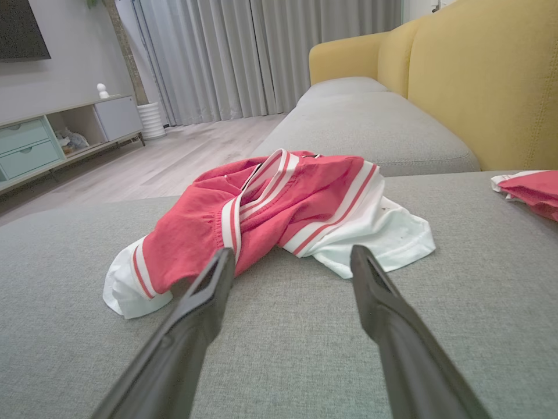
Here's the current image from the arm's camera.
farther target (the spot at pixel 100,61, the yellow backrest located at 543,81): The spot at pixel 100,61
closer one (the spot at pixel 293,245, the spot at pixel 372,399): The spot at pixel 372,399
the yellow backrest located at 543,81 / the spot at pixel 318,200 distance: 50.3 centimetres
